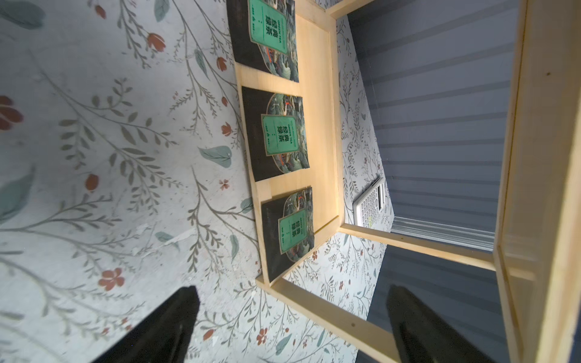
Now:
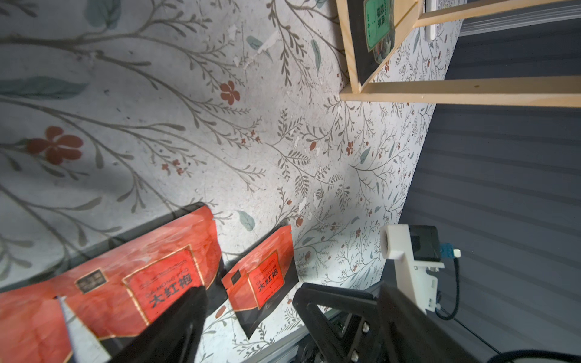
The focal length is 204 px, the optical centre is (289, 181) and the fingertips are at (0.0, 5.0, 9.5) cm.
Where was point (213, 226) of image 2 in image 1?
out of view
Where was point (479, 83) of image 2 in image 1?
[355, 321]
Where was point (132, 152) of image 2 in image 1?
out of view
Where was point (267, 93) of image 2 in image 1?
[163, 279]
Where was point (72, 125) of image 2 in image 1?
out of view
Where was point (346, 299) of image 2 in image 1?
out of view
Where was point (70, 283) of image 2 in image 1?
out of view
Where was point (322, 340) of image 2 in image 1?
out of view
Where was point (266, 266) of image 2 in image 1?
out of view
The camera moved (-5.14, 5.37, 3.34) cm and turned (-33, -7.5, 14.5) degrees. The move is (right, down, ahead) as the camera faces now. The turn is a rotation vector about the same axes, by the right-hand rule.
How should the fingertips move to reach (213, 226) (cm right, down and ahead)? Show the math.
Same point in image 1: out of view, so can't triangulate
Depth by eye ~ 14.9 cm
Right of the camera ~ -5.6 cm
Down from the camera ~ 3.1 cm
From the fingertips = (right, down, depth) - fingertips = (-5.6, 3.1, 14.9) - (0.0, 5.0, 9.5) = (-5.6, -1.9, 5.4) cm
Would the fingertips close on that exact spot? no
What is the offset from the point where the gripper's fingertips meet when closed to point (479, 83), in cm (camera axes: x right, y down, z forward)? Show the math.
Same point in image 1: (355, 321)
Lens distortion: small
With the camera's turn undone = (355, 321) rotated by (33, 7.5, -14.5) degrees = (388, 170)
Parallax in x = 388 - 479 = -91 px
Pixels from centre = 388 - 289 = 99 px
Depth = (focal length * move right - pixels from centre * move ahead) / parallax = (204 * (-5.14) - 99 * 3.34) / (-91) = (-1048.56 - 330.66) / (-91) = -1379.22 / (-91) = 15.2 cm
Right of the camera ~ 14.1 cm
Down from the camera ~ -6.9 cm
From the fingertips = (right, down, depth) - fingertips = (14.1, -6.9, 15.2) - (0.0, 5.0, 9.5) = (14.1, -11.9, 5.7) cm
Would the fingertips close on that exact spot? no
